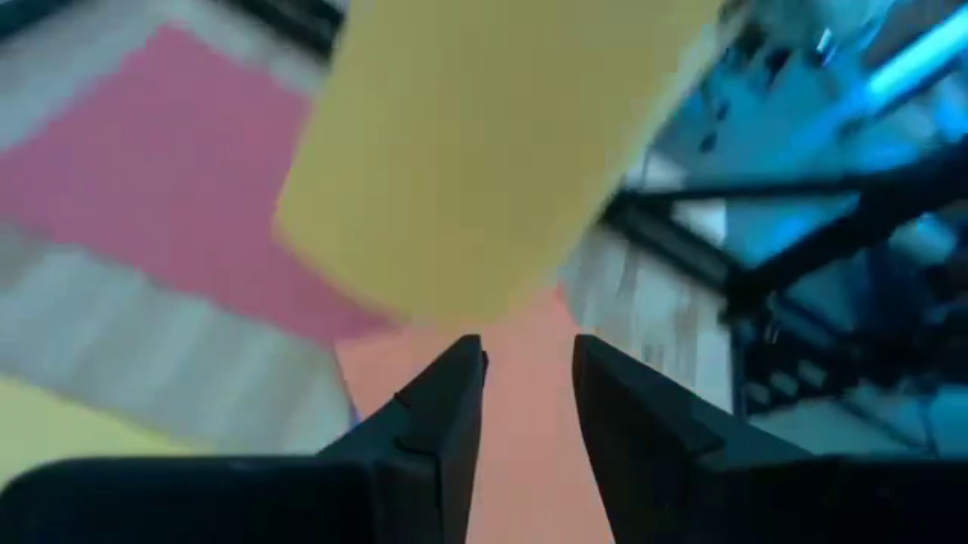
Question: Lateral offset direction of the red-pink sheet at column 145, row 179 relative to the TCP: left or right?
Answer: left

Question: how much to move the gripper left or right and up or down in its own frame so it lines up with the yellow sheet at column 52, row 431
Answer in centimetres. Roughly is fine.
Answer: 25 centimetres left, 12 centimetres down

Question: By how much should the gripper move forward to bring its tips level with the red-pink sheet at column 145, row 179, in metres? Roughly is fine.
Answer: approximately 0.27 metres

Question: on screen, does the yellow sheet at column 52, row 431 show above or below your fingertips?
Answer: below

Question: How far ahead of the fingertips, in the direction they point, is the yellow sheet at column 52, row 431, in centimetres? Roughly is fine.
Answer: approximately 13 centimetres

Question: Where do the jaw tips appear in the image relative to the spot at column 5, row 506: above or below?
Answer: above

